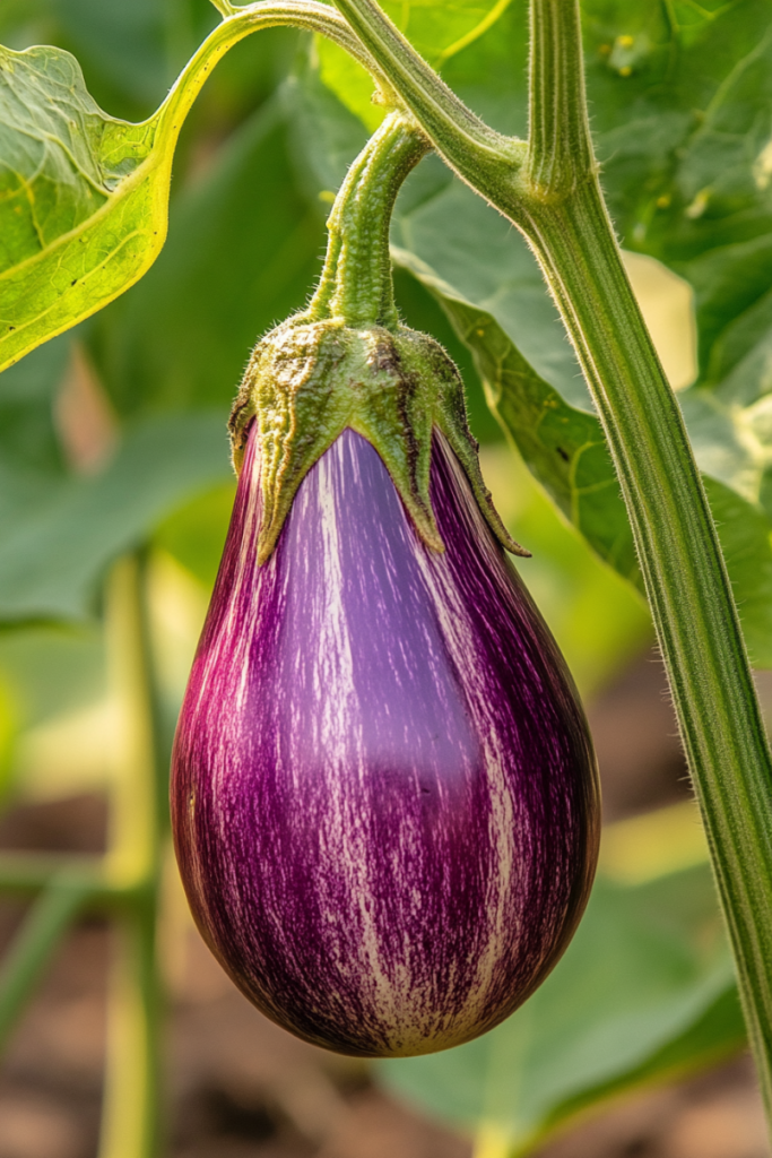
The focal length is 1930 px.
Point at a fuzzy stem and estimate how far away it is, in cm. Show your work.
Pixel: (367, 231)
Edges: (344, 321), (397, 112)
Apparent span = sqrt((397 - 344)**2 + (321 - 112)**2) = 216 px
Real span ~ 4.5 cm
Distance from the camera = focal length * real span / apparent span = 1930 * 4.5 / 216 = 40.2 cm
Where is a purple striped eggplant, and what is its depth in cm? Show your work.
Pixel: (380, 760)
Edges: (339, 360), (408, 1050)
Apparent span = sqrt((408 - 339)**2 + (1050 - 360)**2) = 693 px
Real span ~ 14.1 cm
Distance from the camera = focal length * real span / apparent span = 1930 * 14.1 / 693 = 39.3 cm
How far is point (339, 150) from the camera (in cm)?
53.2
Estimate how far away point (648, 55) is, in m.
0.507
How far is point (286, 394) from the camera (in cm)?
40.7
